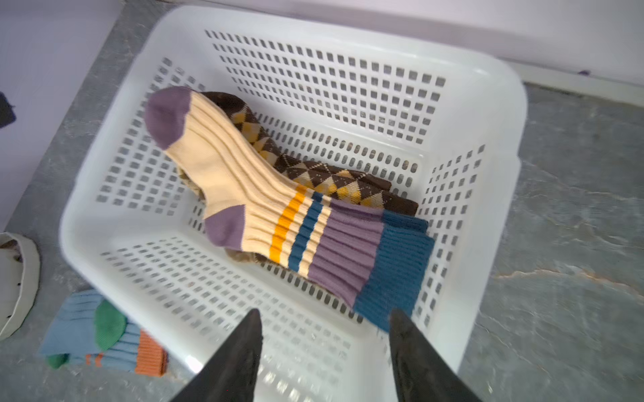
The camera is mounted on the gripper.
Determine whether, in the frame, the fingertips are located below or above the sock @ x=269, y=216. Below.
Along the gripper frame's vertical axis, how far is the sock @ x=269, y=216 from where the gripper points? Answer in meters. Down by 0.032 meters.
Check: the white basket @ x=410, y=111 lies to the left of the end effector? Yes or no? No.
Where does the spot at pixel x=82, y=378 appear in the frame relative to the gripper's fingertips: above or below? Below.
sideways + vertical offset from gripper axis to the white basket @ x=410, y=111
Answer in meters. Right by 0.074 meters and up by 0.061 meters.
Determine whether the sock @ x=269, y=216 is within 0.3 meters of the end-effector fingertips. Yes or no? Yes.
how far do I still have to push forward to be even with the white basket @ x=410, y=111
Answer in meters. 0.146 meters.
